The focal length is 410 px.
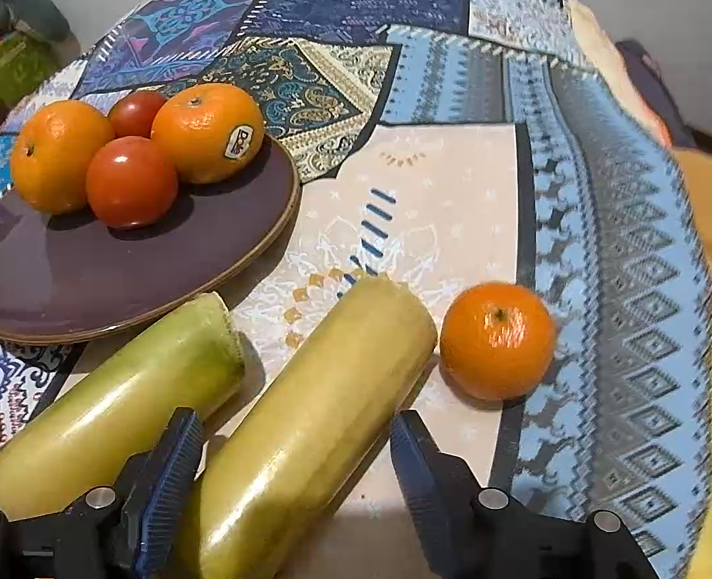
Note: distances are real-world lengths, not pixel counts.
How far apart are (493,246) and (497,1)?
330mm

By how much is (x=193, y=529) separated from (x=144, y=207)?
145 mm

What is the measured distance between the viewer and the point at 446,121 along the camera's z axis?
0.787 feet

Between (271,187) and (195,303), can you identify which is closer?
(195,303)

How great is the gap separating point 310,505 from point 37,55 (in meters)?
1.74

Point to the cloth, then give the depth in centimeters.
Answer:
(602,252), 14.1 centimeters

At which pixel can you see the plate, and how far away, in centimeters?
(94,285), 15.9 centimeters

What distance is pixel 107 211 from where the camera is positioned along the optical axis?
0.16 metres

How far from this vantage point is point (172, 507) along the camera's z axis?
0.07 meters

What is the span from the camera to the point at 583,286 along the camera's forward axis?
0.453 feet

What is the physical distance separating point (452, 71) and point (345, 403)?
0.906ft

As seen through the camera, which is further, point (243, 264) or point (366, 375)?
point (243, 264)

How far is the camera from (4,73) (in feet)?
2.86

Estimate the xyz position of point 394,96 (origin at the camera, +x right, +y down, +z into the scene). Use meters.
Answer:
(0.031, -0.137, 0.269)

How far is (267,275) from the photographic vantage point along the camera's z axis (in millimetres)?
163

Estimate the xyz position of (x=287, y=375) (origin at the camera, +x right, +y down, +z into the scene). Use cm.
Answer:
(-1.9, 2.4, 11.3)

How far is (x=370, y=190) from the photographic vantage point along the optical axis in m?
0.19

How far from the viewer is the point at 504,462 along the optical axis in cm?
11.4

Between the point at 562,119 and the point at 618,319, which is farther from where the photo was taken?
the point at 562,119

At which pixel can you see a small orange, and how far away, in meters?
(497, 339), 0.113 meters
